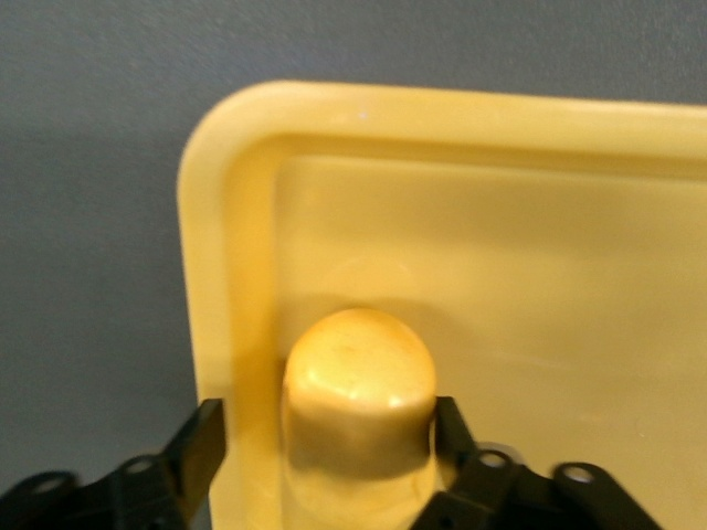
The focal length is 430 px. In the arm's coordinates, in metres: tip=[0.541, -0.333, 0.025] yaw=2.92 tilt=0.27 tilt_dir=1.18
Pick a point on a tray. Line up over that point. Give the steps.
Tray: at (528, 229)
Spot straight below the gripper: (330, 431)
Offset right in the picture ≈ 0.074 m
Offset up in the picture ≈ 0.073 m
Picture right, in the arm's axes = (cos(yaw), sin(yaw)) = (cos(2.92), sin(2.92)) = (-0.976, 0.220)
Picture up, in the arm's axes = (-sin(yaw), cos(yaw)) = (-0.220, -0.976)
Move = offset right × picture right + offset up × picture up = 0.074 × (-0.976, 0.220) + 0.073 × (-0.220, -0.976) = (-0.088, -0.055) m
Target = tip + move = (0.541, -0.333) + (-0.088, -0.055) = (0.453, -0.388) m
Length of the move = √((-0.088)² + (-0.055)²) = 0.104 m
Lined up before the move (within 0.02 m)? 0.104 ≥ 0.02, so no
